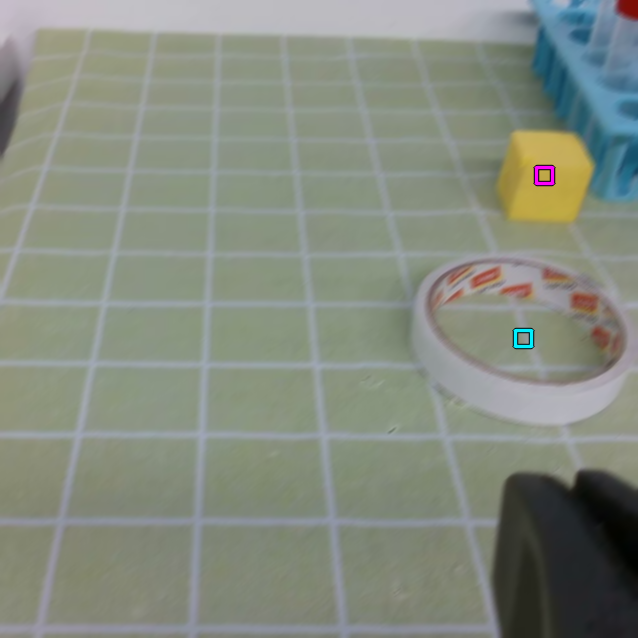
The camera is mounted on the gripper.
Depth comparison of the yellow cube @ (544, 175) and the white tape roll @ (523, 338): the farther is the yellow cube.
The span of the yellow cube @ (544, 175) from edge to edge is 4.9 cm.
